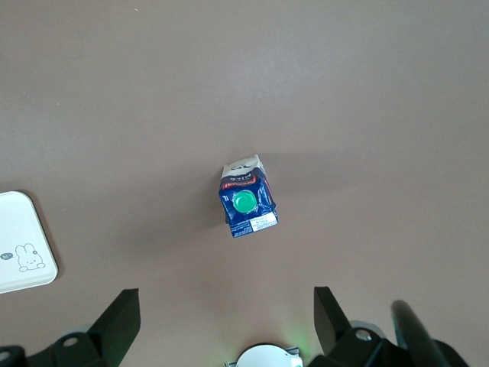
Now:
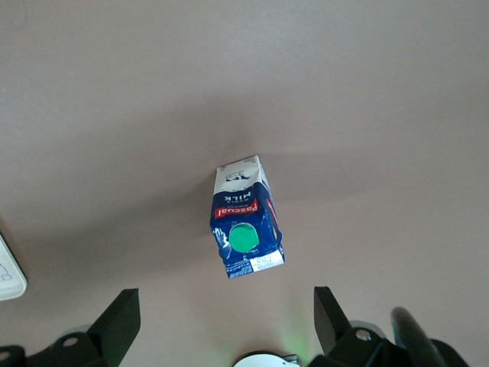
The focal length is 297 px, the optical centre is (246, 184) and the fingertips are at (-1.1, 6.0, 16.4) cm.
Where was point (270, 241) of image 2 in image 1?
[265, 204]
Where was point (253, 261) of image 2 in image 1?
[252, 221]
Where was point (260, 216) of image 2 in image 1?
[257, 185]
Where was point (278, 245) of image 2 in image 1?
[272, 209]
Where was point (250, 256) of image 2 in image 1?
[250, 217]
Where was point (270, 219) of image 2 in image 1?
[266, 190]
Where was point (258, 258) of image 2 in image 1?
[256, 218]
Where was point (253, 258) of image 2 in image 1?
[252, 219]
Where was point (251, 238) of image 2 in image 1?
[251, 201]
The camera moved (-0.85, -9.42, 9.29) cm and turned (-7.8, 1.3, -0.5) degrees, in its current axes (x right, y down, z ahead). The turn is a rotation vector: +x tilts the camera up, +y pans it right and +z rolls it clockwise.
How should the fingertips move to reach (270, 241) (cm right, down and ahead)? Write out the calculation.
Same point in image 1: (265, 204)
Lens distortion: small
Without the rotation = (265, 204) rotated by (7.8, -1.3, 0.5) degrees = (258, 164)
Shift in y = 164 - 241 = -77 px
Pixels from centre = 164 - 184 = -20 px
Depth = (focal length * move down - pixels from centre * move ahead) / shift = (297 * (-9.42) - (-20) * 9.29) / (-77) = (-2797.74 - (-185.8)) / (-77) = -2611.94 / (-77) = 33.9 cm
Right of the camera = (x - centre x) * depth / focal length = (270 - 246) * 33.9 / 297 = 2.7 cm
Down from the camera = (y - centre y) * depth / focal length = (241 - 184) * 33.9 / 297 = 6.5 cm
Offset = (right, down, depth) - fingertips = (2.7, 6.5, 33.9) - (-1.1, 6.0, 16.4) = (3.8, 0.5, 17.5) cm
Would the fingertips close on that exact spot? no
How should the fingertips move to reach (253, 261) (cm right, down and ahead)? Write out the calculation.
Same point in image 1: (252, 221)
Lens distortion: small
Without the rotation = (252, 221) rotated by (7.8, -1.3, 0.5) degrees = (245, 180)
Shift in y = 180 - 261 = -81 px
Pixels from centre = 180 - 184 = -4 px
Depth = (focal length * move down - pixels from centre * move ahead) / shift = (297 * (-9.42) - (-4) * 9.29) / (-81) = (-2797.74 - (-37.16)) / (-81) = -2760.58 / (-81) = 34.1 cm
Right of the camera = (x - centre x) * depth / focal length = (253 - 246) * 34.1 / 297 = 0.8 cm
Down from the camera = (y - centre y) * depth / focal length = (261 - 184) * 34.1 / 297 = 8.8 cm
Offset = (right, down, depth) - fingertips = (0.8, 8.8, 34.1) - (-1.1, 6.0, 16.4) = (1.9, 2.8, 17.7) cm
Would the fingertips close on that exact spot? no
